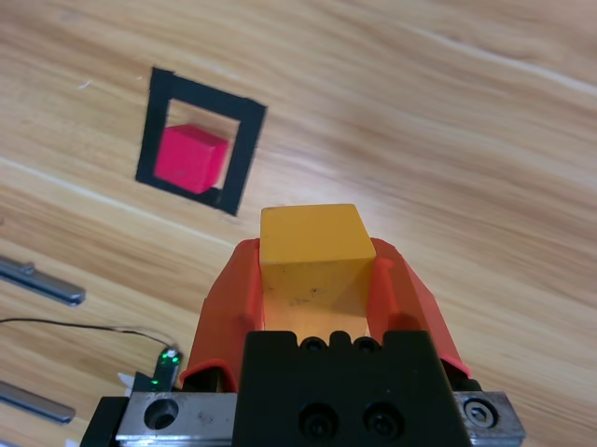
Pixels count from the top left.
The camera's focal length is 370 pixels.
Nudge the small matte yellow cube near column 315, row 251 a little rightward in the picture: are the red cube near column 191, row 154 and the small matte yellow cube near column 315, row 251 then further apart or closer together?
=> further apart
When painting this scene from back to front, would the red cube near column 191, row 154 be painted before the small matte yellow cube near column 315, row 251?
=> yes
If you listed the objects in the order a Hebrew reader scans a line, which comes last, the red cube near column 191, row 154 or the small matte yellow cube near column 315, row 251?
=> the red cube
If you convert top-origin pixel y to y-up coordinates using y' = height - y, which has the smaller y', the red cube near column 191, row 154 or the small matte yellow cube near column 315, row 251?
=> the small matte yellow cube
